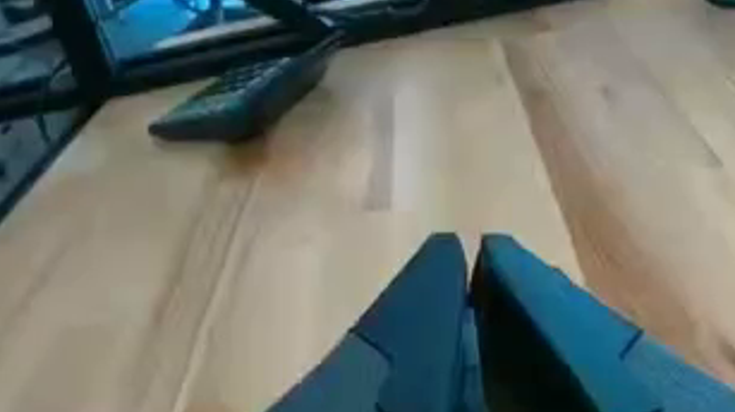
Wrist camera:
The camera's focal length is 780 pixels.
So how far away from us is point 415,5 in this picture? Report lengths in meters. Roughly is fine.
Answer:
It's roughly 0.75 meters from the lens.
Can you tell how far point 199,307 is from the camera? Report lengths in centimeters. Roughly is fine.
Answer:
About 43 centimeters from the camera.
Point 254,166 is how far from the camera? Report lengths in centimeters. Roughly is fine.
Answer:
That's 57 centimeters.
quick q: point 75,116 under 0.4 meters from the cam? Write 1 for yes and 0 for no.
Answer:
0
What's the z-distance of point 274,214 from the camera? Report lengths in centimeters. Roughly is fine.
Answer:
Roughly 50 centimeters from the viewpoint.
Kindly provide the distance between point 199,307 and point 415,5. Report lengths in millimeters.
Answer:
It's about 433 millimeters.
